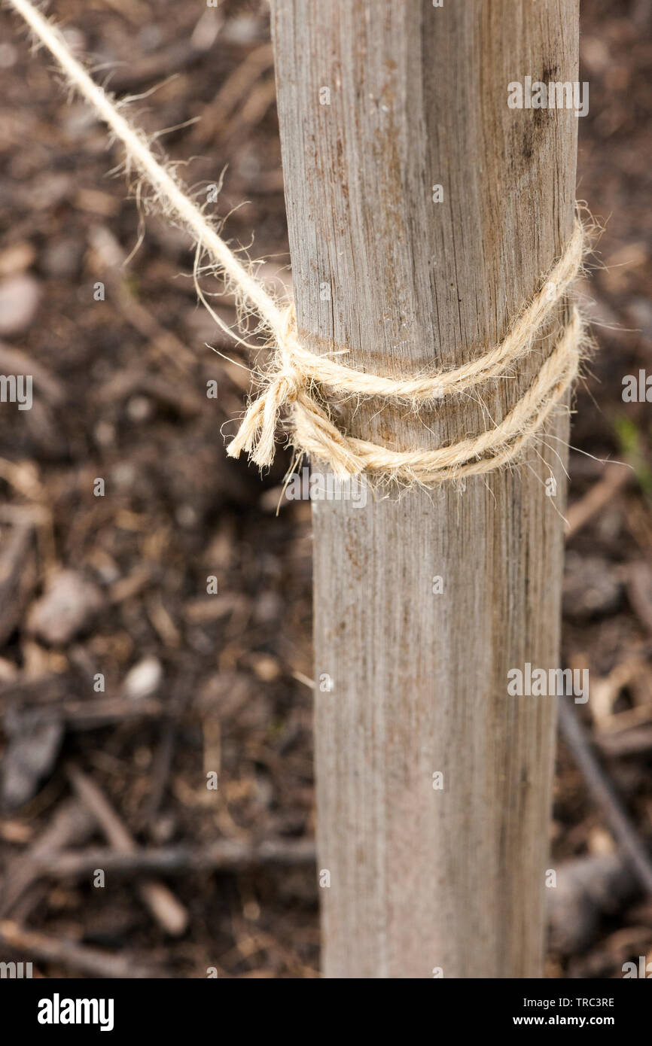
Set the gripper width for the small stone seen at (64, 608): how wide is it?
I'd estimate 15 mm.
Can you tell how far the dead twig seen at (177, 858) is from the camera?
Approximately 340 mm.
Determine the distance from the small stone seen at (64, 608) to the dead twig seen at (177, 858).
It comes to 79 mm.
